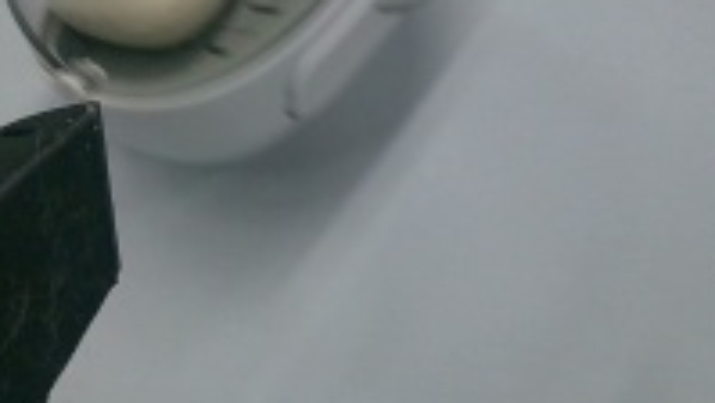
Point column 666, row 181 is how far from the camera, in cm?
23.3cm from the camera.

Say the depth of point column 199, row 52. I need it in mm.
About 181mm.

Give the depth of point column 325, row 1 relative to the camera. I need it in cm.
Maybe 17.4cm.

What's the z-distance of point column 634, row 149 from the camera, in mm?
Maybe 236mm.

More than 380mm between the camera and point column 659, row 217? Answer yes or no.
No.

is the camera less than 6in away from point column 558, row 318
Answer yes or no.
No.

